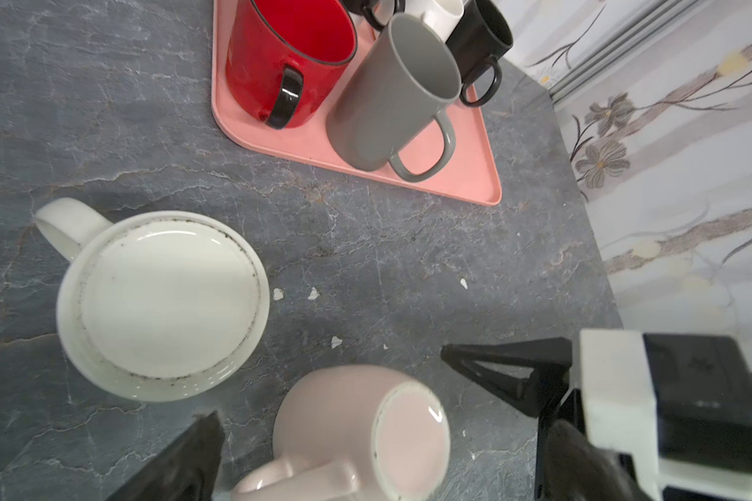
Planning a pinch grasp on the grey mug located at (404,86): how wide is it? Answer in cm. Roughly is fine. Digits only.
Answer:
10
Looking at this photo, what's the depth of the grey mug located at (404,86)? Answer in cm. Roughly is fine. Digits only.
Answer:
26
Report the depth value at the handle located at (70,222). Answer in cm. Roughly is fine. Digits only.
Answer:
15
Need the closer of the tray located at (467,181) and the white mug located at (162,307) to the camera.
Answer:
white mug
